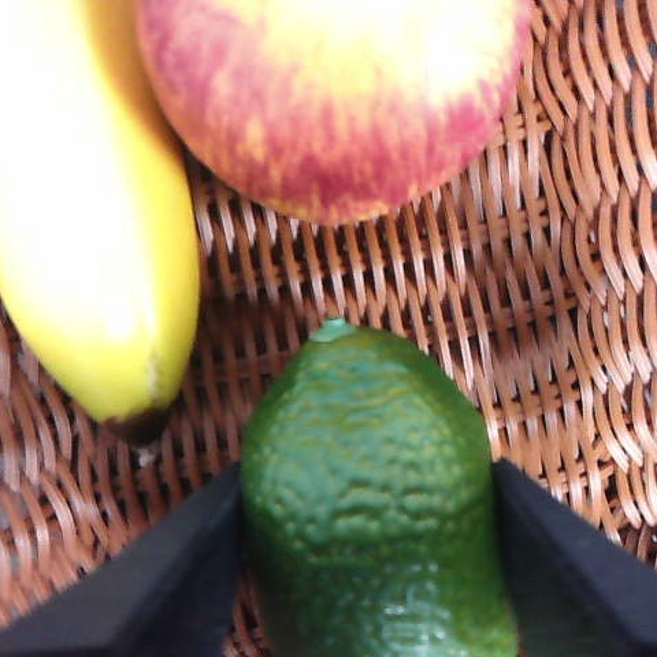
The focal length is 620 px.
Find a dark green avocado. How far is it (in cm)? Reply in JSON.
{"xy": [370, 508], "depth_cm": 9.3}
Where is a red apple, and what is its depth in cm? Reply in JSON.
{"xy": [337, 96], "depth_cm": 9.6}
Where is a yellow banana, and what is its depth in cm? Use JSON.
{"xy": [77, 205], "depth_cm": 11.5}
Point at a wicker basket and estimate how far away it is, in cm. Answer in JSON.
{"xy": [637, 274], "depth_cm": 14.3}
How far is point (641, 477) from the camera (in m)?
0.156
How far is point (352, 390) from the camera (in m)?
0.103
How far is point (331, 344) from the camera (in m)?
0.112
